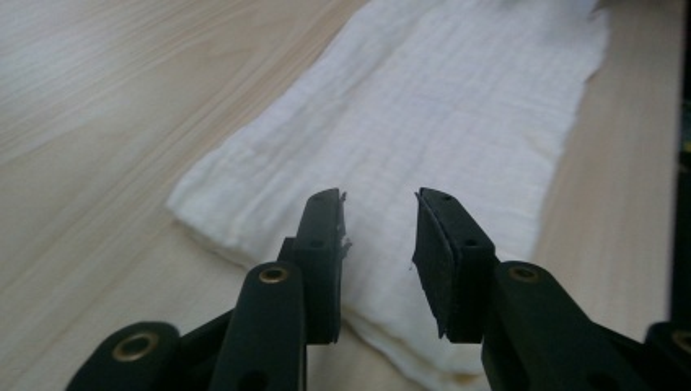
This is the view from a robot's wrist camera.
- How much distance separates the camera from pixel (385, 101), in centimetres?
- Roughly 18.9cm.
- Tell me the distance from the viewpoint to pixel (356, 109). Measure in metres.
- 0.183m, roughly.
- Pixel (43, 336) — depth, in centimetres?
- The camera is 11.3cm from pixel (43, 336).
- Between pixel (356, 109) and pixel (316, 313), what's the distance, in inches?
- Roughly 5.1in.
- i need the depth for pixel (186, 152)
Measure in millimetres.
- I'd estimate 157mm.
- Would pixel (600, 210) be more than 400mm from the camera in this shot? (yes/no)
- no
